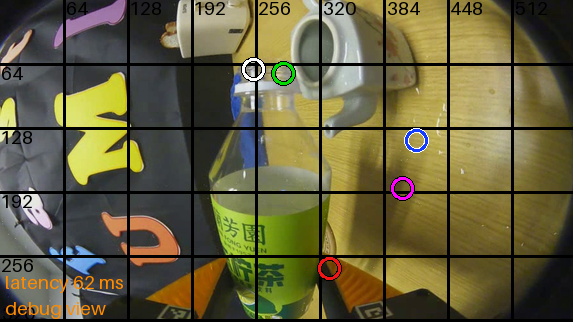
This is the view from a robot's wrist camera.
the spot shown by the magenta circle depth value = 0.129 m.
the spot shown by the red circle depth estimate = 0.113 m.
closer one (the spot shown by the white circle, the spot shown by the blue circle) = The spot shown by the white circle.
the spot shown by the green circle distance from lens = 0.092 m.
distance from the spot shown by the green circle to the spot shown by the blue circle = 0.092 m.
